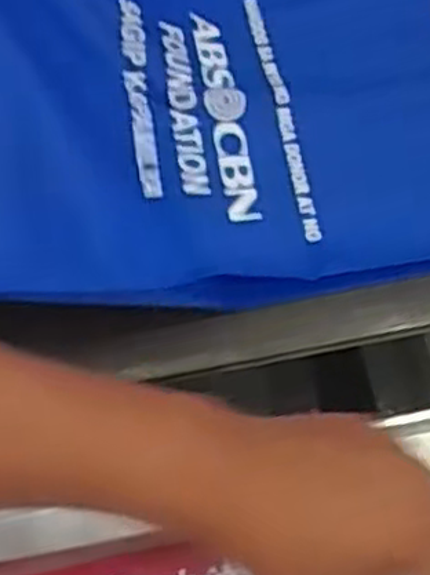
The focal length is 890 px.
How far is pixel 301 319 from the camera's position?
23.73 inches

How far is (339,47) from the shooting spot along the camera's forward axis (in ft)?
2.321

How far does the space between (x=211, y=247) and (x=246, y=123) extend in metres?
0.123

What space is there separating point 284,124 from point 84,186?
0.172 meters

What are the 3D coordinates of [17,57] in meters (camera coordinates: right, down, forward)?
(-0.128, -0.150, 0.599)

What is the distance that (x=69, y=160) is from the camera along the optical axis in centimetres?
59.5

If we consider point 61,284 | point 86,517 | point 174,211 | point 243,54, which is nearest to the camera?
point 86,517

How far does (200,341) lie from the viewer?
0.596 m

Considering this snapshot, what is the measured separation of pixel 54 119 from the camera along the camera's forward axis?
0.599m

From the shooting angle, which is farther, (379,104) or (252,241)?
(379,104)

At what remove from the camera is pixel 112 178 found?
1.990 ft

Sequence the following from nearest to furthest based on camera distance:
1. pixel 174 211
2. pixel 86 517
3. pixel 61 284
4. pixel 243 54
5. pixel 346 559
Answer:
pixel 346 559, pixel 86 517, pixel 61 284, pixel 174 211, pixel 243 54

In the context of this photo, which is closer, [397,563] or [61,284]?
[397,563]

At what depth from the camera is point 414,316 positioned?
1.943 ft

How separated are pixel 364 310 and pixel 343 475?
10.50 inches

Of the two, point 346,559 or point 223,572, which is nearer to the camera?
point 346,559

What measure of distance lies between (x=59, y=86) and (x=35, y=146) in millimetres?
54

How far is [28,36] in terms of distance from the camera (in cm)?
61.1

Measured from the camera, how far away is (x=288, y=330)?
59.7 centimetres

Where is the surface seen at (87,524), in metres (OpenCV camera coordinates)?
(-0.070, 0.131, 0.507)

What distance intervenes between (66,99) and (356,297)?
23.5 cm

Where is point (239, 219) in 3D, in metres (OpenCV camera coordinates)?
(0.017, -0.048, 0.630)

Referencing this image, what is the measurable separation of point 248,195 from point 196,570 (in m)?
0.263
